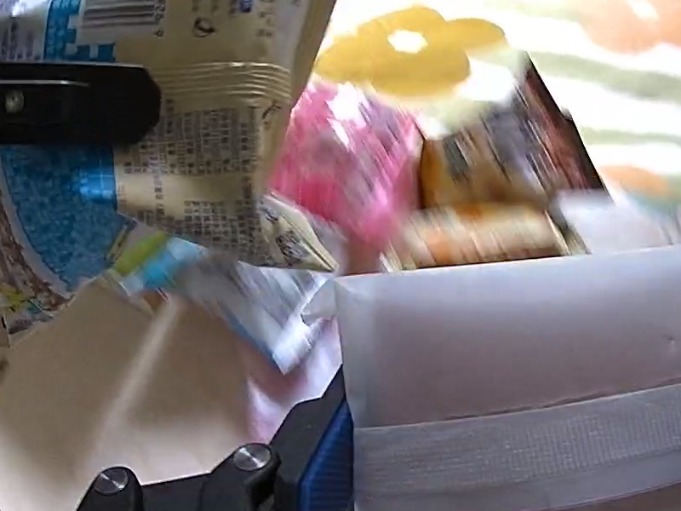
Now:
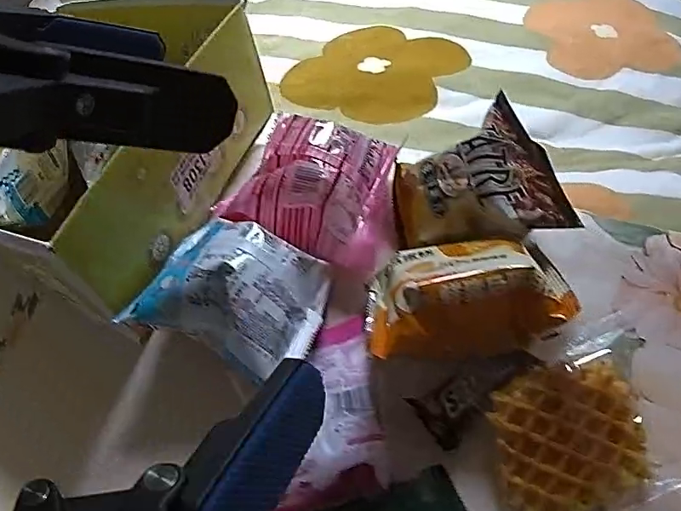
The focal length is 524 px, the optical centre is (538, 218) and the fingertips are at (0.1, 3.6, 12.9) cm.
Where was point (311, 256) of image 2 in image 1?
[328, 226]
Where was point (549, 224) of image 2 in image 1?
[575, 194]
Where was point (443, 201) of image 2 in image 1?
[466, 170]
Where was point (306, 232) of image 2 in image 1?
[326, 202]
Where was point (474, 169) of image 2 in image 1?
[499, 139]
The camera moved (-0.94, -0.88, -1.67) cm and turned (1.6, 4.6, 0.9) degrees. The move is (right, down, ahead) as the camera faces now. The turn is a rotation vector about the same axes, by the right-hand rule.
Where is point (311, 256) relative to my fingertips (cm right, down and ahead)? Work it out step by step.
Same point in image 1: (328, 226)
Lens distortion: too large to triangulate
Estimated depth ≈ 31.0 cm
Right of the camera ≈ -14.4 cm
Down from the camera ≈ 2.5 cm
From the fingertips = (right, down, depth) - fingertips = (-14.4, 2.5, 31.0) - (0.1, 3.6, 12.9) = (-14.5, -1.1, 18.1) cm
Between the fingers? no
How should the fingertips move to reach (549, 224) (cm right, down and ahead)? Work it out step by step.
Same point in image 1: (575, 194)
Lens distortion: small
Corrected for the turn = (575, 194) rotated by (-1.6, -4.6, -0.9) degrees = (533, 208)
Shift in x = 533 - 549 = -16 px
Pixels from centre = 533 - 538 = -5 px
Depth = (focal length * move right - pixels from centre * move ahead) / shift = (524 * (-0.94) - (-5) * (-1.67)) / (-16) = (-492.56 - 8.35) / (-16) = -500.91 / (-16) = 31.3 cm
Right of the camera = (x - centre x) * depth / focal length = (549 - 538) * 31.3 / 524 = 0.7 cm
Down from the camera = (y - centre y) * depth / focal length = (224 - 218) * 31.3 / 524 = 0.4 cm
From the fingertips = (right, down, depth) - fingertips = (0.7, 0.4, 31.3) - (0.1, 3.6, 12.9) = (0.6, -3.2, 18.4) cm
Between the fingers? no
